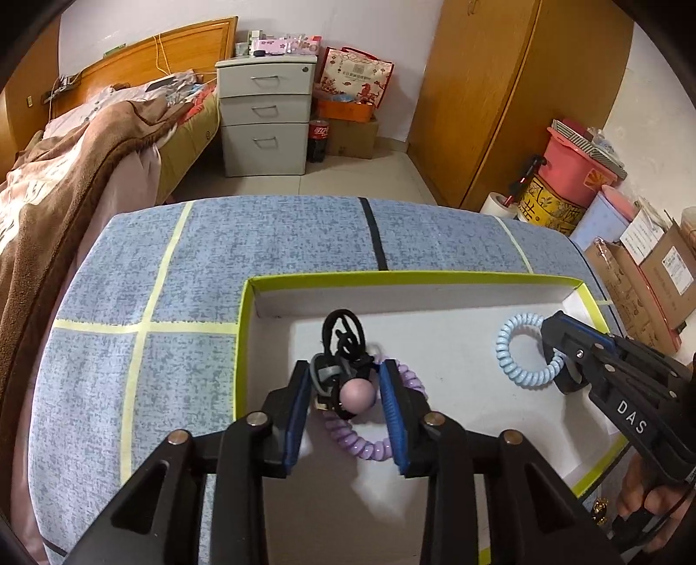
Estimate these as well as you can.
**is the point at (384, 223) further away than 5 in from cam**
Yes

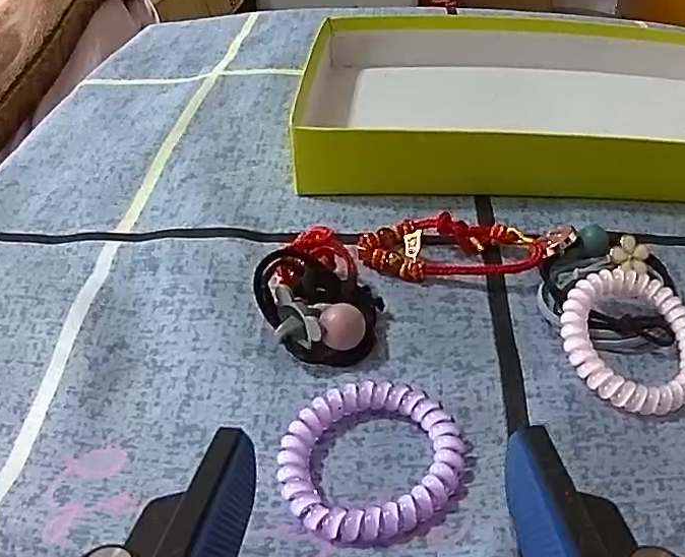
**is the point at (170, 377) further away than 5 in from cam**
Yes

